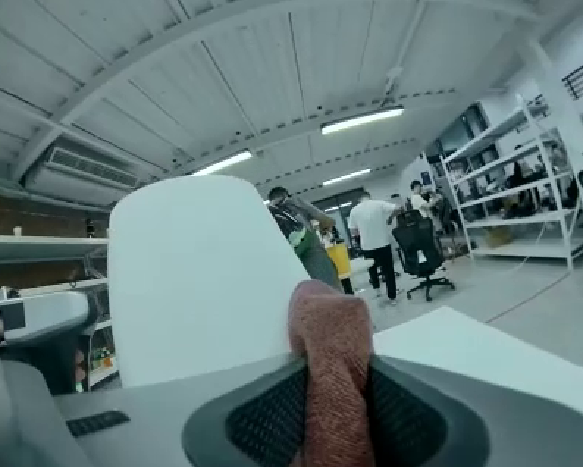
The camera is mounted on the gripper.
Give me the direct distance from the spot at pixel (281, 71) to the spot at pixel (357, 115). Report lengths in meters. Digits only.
1.17
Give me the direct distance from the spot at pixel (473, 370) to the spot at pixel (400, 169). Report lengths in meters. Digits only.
5.58
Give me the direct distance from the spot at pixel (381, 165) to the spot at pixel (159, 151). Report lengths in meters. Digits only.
4.33
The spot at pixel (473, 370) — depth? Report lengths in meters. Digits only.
0.27
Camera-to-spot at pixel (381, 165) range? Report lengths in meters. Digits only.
4.75
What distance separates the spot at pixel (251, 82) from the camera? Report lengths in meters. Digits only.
2.19
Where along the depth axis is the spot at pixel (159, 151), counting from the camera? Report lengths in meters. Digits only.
2.90
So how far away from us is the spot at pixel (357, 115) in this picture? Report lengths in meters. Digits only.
2.71
